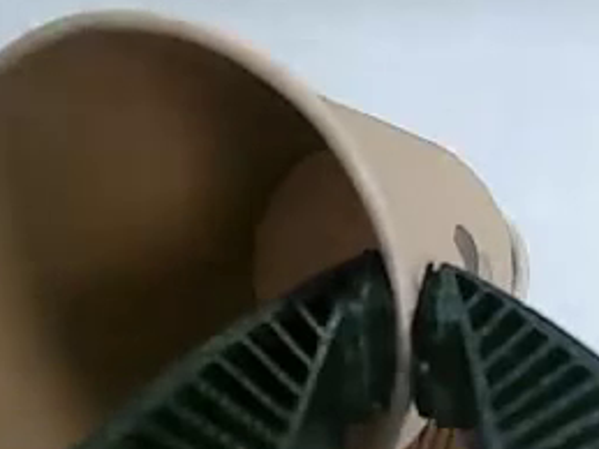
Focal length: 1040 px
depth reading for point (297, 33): 428 millimetres
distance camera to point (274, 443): 101 millimetres
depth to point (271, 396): 108 millimetres
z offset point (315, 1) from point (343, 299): 311 millimetres
